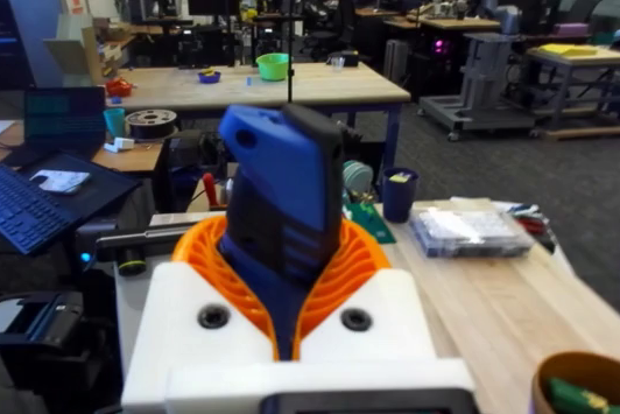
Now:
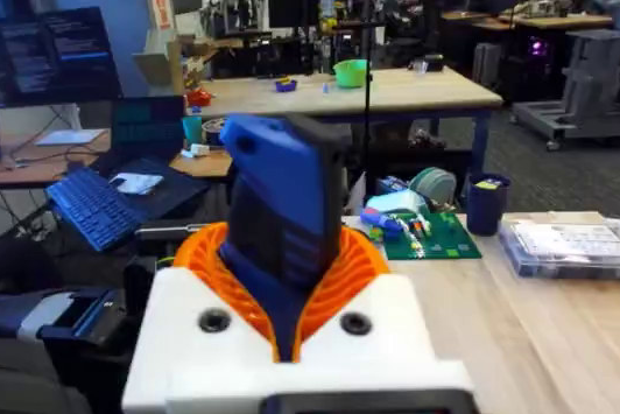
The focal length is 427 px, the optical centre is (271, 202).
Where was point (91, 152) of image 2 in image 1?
[2, 146]
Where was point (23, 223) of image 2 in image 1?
out of view
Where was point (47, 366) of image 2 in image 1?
[0, 372]
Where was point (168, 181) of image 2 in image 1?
[95, 177]
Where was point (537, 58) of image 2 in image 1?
[439, 56]
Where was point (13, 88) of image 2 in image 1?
out of view
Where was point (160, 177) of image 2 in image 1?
[86, 174]
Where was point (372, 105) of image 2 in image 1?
[294, 99]
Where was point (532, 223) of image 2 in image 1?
[436, 210]
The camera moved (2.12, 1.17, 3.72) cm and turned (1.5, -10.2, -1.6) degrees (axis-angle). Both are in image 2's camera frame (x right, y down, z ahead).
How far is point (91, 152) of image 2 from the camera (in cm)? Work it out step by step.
In image 1: (2, 146)
Lens distortion: small
Corrected for the turn = (2, 146) rotated by (-1.5, 10.2, 1.6) degrees = (100, 156)
Shift in x = 100 - 91 = 9 px, too small to triangulate
Depth: about 173.9 cm
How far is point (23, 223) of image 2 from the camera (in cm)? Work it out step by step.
In image 1: out of view, so can't triangulate
Depth: about 250.4 cm
